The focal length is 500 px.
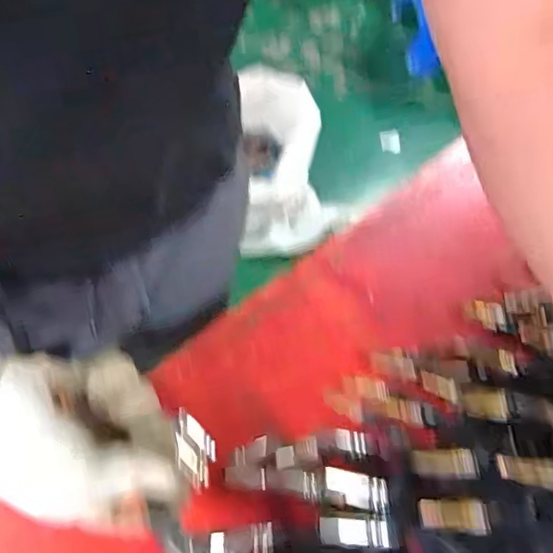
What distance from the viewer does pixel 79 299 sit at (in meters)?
0.47

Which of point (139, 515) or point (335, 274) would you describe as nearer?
point (139, 515)

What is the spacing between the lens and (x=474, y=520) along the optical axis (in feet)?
1.24

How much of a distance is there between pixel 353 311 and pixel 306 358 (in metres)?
0.09

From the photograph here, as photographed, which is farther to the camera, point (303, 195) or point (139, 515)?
point (303, 195)

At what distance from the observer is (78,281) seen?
446 millimetres

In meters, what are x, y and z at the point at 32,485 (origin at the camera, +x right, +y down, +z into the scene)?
(-0.142, 0.122, 0.264)

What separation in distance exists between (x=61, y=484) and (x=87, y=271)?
222 mm

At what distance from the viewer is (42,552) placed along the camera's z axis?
16.15 inches

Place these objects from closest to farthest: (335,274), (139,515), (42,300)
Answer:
(139,515)
(42,300)
(335,274)

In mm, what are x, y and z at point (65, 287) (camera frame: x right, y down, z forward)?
(-196, 10, 445)

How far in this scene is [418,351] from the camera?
2.057 feet

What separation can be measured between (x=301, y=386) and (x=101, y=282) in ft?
0.79

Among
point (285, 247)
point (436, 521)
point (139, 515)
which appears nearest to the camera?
point (139, 515)

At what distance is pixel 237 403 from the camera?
0.53 metres

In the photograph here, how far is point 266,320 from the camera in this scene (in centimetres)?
61.5

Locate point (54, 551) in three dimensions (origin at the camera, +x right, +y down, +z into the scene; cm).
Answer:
(-20.2, 25.2, 41.1)

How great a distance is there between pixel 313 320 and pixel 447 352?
0.15 metres

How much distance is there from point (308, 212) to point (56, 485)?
53.43 inches

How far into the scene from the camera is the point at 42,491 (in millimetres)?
267

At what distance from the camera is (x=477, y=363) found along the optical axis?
0.57 m

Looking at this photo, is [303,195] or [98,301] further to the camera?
[303,195]

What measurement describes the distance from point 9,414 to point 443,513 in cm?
32.0
